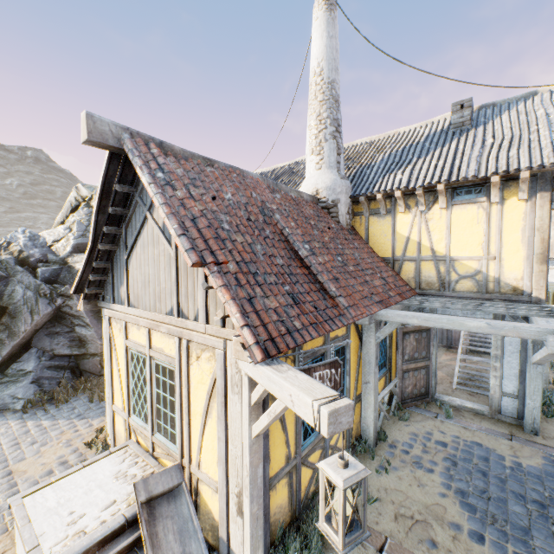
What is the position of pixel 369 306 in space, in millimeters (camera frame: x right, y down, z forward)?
(1737, 563, 5219)

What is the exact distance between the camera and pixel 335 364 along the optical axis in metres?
3.65

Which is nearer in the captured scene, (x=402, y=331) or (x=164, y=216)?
(x=164, y=216)

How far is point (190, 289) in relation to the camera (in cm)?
379

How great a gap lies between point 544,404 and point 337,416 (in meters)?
8.50

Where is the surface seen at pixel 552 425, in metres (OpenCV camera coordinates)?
(6.56, 3.53, 6.59)

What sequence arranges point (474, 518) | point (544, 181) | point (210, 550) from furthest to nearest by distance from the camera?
point (544, 181), point (474, 518), point (210, 550)

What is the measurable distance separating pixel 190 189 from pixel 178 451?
3.86 metres

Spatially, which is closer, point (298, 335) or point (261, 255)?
point (298, 335)

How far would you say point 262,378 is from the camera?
8.84 feet

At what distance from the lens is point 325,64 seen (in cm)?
825

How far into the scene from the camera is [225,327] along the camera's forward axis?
11.0 feet

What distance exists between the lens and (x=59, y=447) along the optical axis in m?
5.91

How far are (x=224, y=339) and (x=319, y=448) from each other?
2.80 m

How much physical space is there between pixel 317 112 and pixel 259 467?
29.3ft

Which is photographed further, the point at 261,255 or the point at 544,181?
the point at 544,181

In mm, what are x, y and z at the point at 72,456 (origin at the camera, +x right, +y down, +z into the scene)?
(-4149, 3640, 5613)

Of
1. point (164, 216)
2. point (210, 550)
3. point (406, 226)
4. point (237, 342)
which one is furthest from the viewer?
point (406, 226)

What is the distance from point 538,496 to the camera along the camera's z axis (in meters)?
4.61

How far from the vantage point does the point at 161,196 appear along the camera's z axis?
3.43m

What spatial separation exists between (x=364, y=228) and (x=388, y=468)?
6.26 metres

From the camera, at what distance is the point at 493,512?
14.1 ft

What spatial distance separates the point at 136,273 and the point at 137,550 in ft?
12.1
